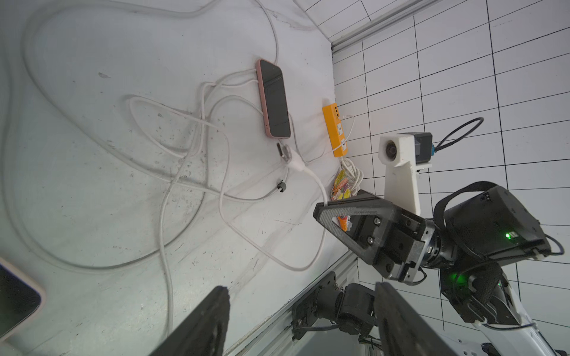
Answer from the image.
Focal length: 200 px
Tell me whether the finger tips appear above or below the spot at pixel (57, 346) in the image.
Above
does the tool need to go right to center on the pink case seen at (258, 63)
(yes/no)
No
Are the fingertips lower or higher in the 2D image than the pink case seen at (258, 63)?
Lower
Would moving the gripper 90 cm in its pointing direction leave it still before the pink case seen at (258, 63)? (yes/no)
No
